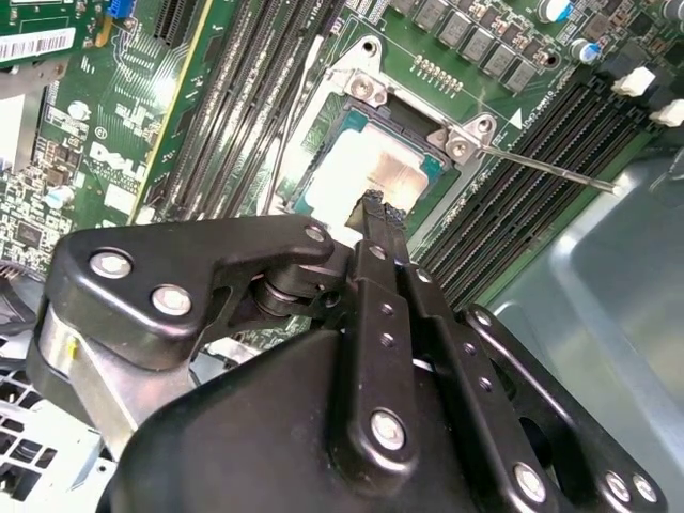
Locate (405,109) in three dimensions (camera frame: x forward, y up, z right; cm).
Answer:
(17.0, 5.8, 2.6)

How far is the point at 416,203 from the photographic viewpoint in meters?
0.192

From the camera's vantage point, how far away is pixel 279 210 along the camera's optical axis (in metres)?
0.195

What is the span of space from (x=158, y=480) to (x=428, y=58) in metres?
0.160

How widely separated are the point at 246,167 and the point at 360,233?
7.0 centimetres

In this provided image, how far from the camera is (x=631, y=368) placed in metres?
0.141

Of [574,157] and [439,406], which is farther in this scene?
[574,157]

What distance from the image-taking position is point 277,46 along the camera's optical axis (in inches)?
6.27

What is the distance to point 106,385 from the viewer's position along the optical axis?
0.064m

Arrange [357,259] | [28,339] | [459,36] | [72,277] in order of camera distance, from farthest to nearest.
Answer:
1. [28,339]
2. [459,36]
3. [357,259]
4. [72,277]

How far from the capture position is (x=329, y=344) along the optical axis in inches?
3.29

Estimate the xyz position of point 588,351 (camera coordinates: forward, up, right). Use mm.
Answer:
(158, -36, 93)

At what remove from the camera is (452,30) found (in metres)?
0.149

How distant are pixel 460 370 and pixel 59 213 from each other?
0.206 metres

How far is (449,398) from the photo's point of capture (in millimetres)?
83

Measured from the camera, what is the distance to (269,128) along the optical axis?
17.6 cm

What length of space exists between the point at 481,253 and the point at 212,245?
149mm

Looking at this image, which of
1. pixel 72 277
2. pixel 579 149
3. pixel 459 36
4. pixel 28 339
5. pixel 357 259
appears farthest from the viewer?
pixel 28 339

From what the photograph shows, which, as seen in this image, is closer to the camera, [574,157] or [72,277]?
[72,277]

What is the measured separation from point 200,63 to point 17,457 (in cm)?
22.4

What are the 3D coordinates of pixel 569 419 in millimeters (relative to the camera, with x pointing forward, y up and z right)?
(95, -37, 52)

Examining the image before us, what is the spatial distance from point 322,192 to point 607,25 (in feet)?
0.401

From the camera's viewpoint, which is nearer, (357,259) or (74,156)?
(357,259)
